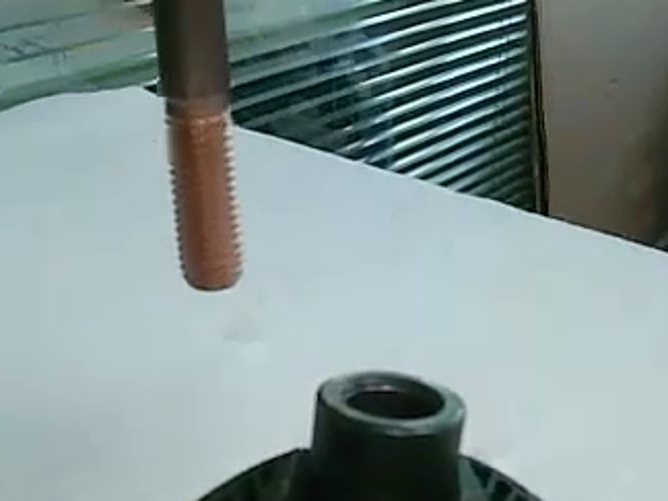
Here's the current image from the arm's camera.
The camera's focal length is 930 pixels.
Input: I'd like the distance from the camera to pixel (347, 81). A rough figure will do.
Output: 43 inches
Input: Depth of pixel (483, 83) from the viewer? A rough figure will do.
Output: 51 inches
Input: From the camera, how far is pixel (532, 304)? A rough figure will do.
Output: 18 inches
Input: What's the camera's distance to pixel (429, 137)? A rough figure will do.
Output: 48 inches
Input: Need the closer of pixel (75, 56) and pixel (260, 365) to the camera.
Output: pixel (260, 365)
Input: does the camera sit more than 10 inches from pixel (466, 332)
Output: yes
